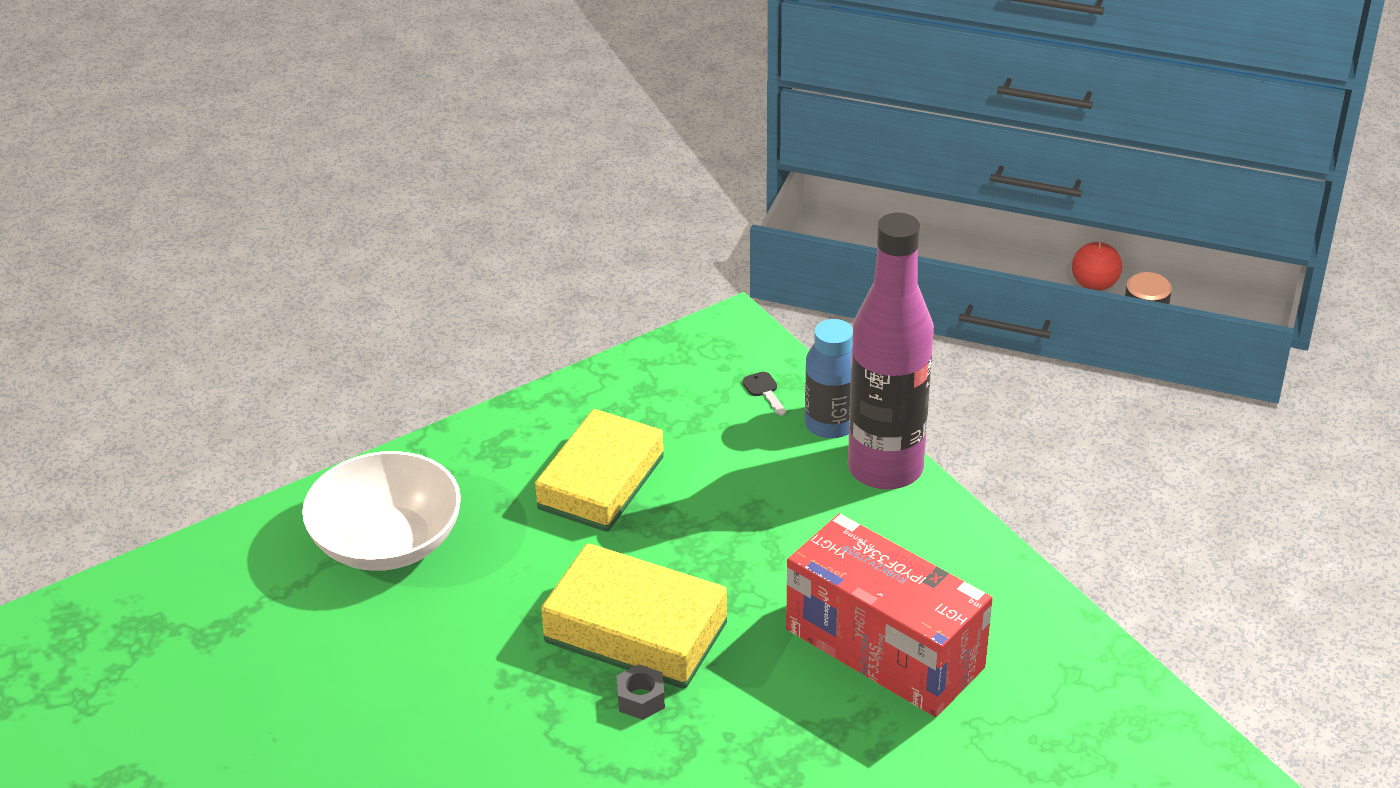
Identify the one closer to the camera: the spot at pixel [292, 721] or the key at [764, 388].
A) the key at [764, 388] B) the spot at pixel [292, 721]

B

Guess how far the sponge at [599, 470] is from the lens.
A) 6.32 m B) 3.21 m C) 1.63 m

C

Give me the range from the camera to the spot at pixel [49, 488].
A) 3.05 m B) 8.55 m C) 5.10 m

A

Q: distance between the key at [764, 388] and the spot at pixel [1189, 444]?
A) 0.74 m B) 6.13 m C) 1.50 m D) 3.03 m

C

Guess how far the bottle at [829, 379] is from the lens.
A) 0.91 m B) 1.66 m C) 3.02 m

B

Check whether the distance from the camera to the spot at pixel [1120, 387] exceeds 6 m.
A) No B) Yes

A

